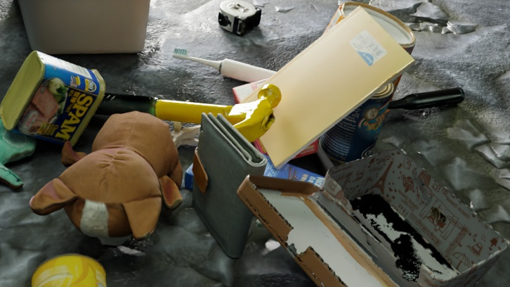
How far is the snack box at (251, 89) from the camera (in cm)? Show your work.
Opposite edges: (237, 86), (299, 157)
Actual span ≈ 12.8 cm
Span in pixels = sqrt((299 - 237)^2 + (157 - 86)^2) = 94 px
Focal length ≈ 640 px
Distance = focal length * actual span / span in pixels = 640 * 12.8 / 94 = 87.1 cm
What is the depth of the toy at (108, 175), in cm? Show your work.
Opposite edges: (30, 199), (182, 199)
Actual span ≈ 16.2 cm
Span in pixels = 182 - 30 = 152 px
Distance = focal length * actual span / span in pixels = 640 * 16.2 / 152 = 68.2 cm
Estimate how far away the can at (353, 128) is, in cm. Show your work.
Opposite edges: (321, 148), (395, 87)
Actual span ≈ 12.7 cm
Span in pixels = sqrt((395 - 321)^2 + (148 - 87)^2) = 96 px
Distance = focal length * actual span / span in pixels = 640 * 12.7 / 96 = 84.7 cm
